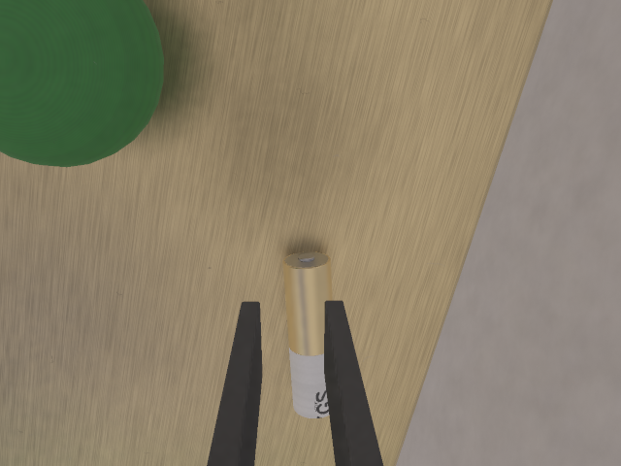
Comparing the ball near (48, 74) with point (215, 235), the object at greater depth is point (215, 235).
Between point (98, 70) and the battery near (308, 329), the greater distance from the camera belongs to the battery near (308, 329).
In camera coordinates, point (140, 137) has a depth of 0.189 m.
